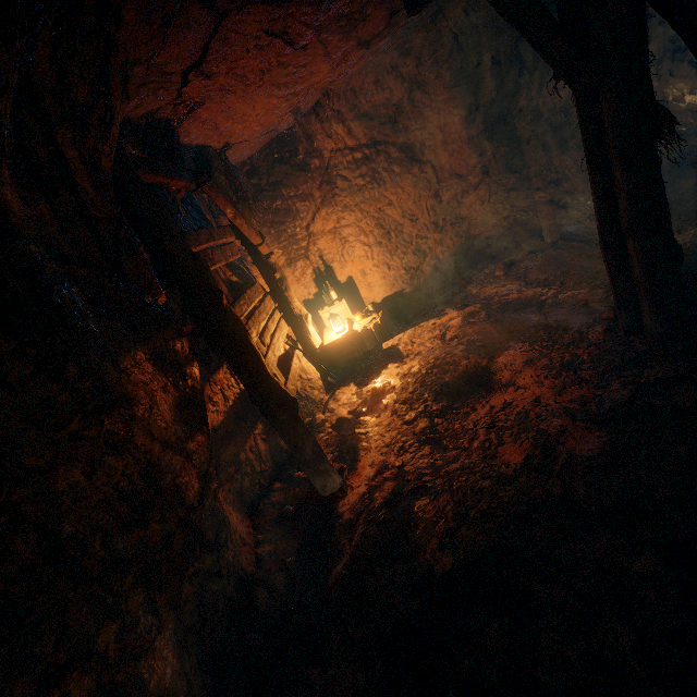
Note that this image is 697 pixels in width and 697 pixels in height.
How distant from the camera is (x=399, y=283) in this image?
8.15 m

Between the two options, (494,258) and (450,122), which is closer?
(450,122)

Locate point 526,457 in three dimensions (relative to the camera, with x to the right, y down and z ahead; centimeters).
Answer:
(171, 105, 334)

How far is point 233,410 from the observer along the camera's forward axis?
468 centimetres

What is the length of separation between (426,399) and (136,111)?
15.7 ft

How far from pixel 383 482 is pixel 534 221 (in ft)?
25.3

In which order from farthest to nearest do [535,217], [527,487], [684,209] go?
[535,217], [684,209], [527,487]

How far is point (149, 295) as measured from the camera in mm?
3139

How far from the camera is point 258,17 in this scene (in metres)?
3.21

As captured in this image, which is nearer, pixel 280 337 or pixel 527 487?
pixel 527 487

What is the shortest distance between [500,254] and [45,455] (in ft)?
29.9

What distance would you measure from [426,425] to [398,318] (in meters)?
3.84

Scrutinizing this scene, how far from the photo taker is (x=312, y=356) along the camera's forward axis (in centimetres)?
689

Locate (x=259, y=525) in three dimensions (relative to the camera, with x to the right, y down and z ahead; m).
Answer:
(-1.09, 2.17, 4.27)

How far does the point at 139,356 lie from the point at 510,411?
3.85m

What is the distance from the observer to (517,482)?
123 inches

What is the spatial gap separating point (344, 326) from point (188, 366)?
4.29 m

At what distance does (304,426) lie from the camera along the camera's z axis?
3965 mm

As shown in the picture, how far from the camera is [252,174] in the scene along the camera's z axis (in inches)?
297

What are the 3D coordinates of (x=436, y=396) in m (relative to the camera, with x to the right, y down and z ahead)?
(1.21, 0.67, 4.83)

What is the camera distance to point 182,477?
3.00 m

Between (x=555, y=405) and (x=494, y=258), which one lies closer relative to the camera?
(x=555, y=405)

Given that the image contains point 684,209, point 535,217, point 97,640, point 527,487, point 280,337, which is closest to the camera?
point 97,640
